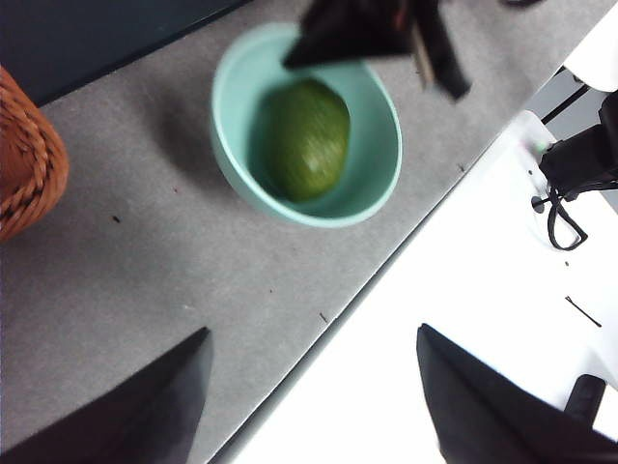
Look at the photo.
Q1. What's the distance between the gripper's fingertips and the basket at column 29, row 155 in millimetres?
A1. 183 mm

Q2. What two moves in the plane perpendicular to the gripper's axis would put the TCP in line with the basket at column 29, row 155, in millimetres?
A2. 142 mm to the left, 31 mm up

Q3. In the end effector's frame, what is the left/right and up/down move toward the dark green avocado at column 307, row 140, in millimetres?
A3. 6 mm to the left, 29 mm up

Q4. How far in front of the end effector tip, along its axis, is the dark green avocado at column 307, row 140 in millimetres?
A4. 171 mm

